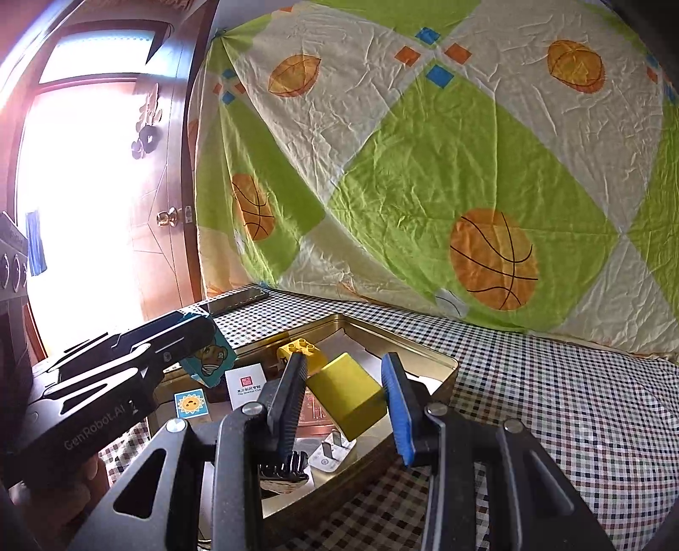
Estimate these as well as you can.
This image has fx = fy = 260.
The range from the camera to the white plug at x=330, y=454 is 14.9cm.
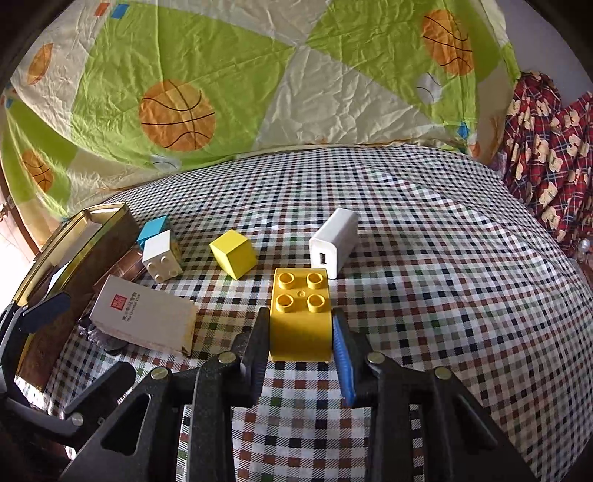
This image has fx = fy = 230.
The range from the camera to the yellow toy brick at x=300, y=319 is 10.9cm.
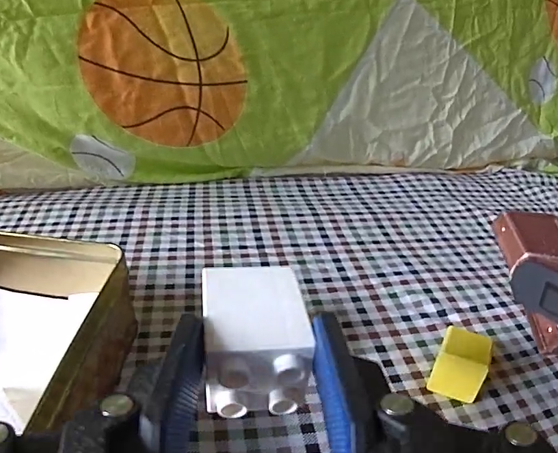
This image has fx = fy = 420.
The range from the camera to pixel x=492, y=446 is 6.7cm.
